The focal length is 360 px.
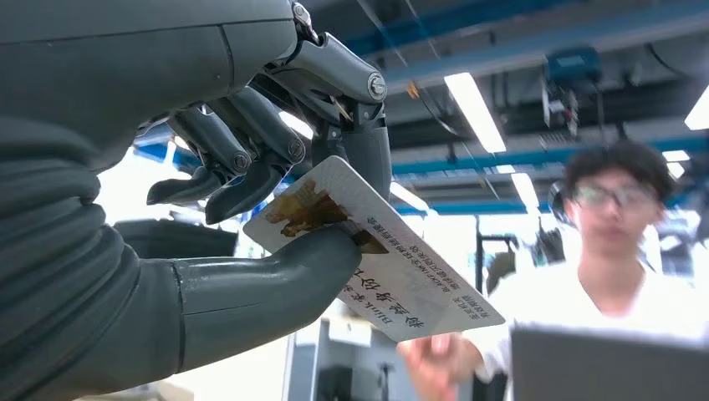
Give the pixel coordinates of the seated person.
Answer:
(619, 276)

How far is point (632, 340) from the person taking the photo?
0.796ft

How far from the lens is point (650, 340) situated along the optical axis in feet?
0.783
